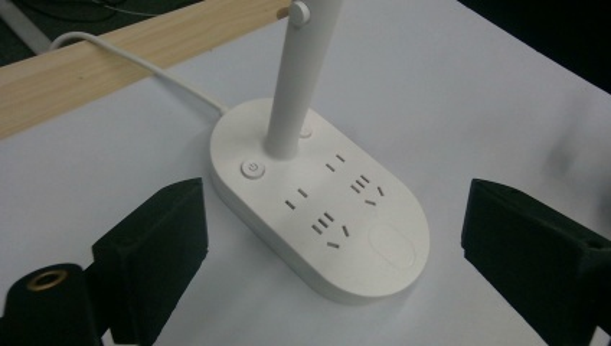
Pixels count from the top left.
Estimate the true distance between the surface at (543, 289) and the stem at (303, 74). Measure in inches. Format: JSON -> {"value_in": 5.1}
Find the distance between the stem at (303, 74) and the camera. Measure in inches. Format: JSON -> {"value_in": 6.3}
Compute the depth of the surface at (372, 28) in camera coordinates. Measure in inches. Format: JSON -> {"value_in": 15.4}
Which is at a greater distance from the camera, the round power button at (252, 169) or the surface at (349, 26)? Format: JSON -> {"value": "surface at (349, 26)"}
